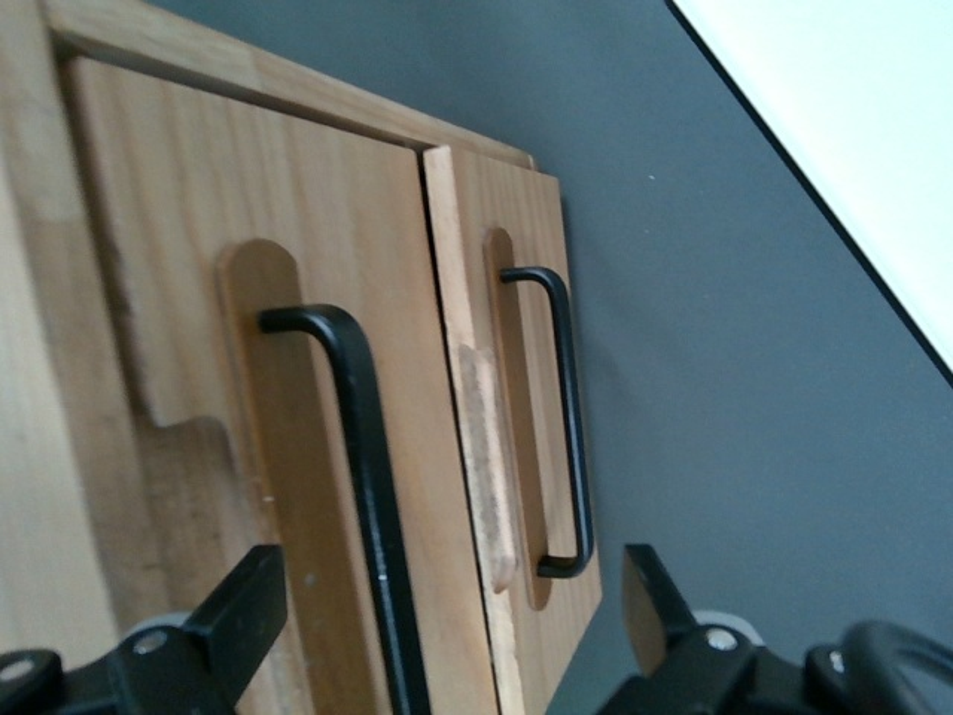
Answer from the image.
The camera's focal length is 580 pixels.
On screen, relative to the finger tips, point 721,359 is higher.
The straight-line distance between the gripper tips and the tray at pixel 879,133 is 33.6 cm.
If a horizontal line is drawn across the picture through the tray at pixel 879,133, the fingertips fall below it.
